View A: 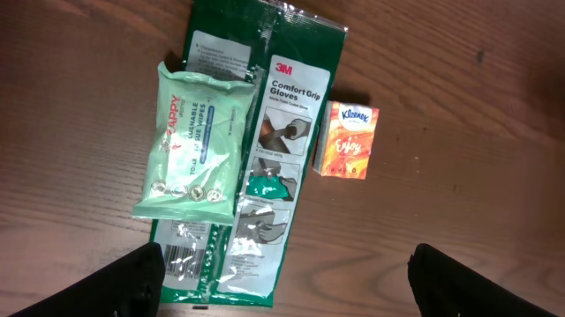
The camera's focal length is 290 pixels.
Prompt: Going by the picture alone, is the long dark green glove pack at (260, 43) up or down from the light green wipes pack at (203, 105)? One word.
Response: up

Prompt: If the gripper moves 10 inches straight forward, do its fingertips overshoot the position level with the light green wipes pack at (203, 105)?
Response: yep

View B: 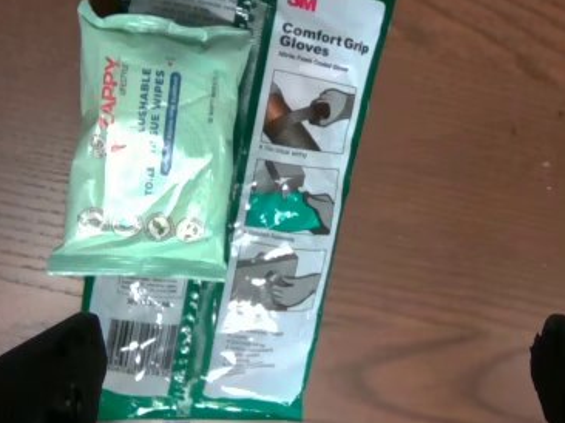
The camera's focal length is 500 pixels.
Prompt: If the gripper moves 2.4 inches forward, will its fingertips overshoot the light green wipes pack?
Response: nope

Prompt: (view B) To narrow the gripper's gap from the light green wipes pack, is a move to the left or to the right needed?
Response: left

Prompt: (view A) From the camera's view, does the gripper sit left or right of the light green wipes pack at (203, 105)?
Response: right

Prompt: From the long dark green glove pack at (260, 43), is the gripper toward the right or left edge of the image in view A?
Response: right

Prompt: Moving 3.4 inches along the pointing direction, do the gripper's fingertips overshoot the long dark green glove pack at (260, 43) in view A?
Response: nope

